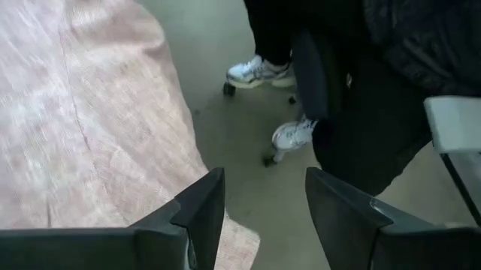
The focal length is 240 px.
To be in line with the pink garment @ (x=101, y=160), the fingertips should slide 10.8 centimeters left.
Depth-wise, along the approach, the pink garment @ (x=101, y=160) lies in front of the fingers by 5.5 centimeters.
